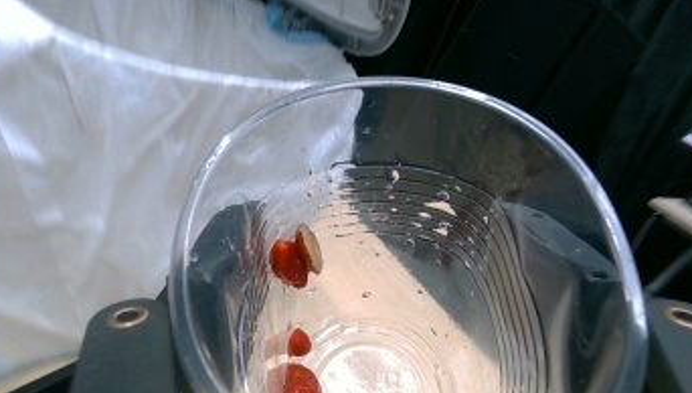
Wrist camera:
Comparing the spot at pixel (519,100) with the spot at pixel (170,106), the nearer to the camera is the spot at pixel (170,106).
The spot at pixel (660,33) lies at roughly 154.9 centimetres from the camera.
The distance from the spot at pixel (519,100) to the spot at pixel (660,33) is 54.6 centimetres.
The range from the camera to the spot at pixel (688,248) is 147.0 centimetres.
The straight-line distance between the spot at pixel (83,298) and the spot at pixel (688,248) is 179.6 centimetres.
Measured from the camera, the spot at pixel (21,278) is 18.5 centimetres away.
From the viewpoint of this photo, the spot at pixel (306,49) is 29.5 centimetres away.
